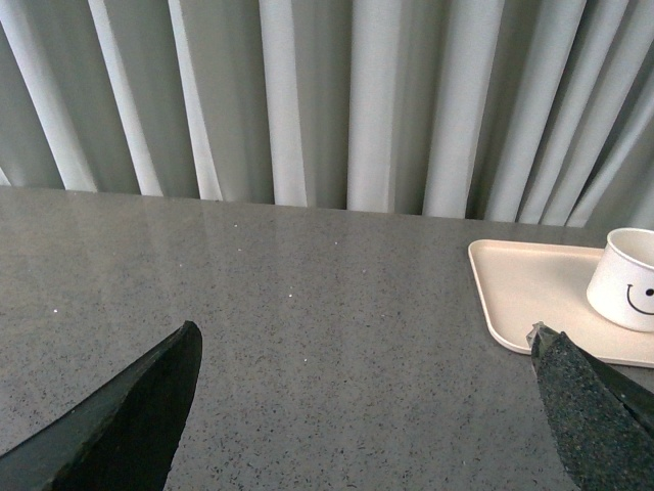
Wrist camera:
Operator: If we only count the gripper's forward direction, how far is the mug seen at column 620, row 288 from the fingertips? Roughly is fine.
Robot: 10 in
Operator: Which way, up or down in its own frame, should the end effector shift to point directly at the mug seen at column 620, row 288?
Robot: down
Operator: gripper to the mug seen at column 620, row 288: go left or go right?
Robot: right
